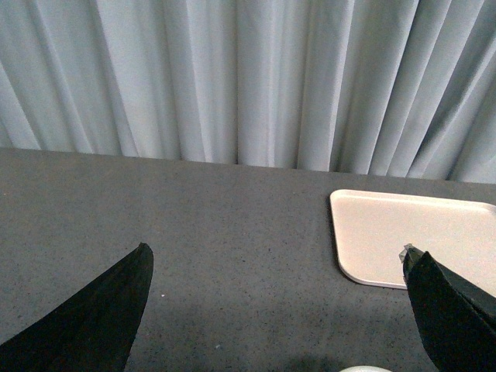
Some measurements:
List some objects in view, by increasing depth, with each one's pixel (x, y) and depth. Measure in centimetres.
- beige plastic tray: [372, 229]; 49.4 cm
- gray curtain: [401, 87]; 53.6 cm

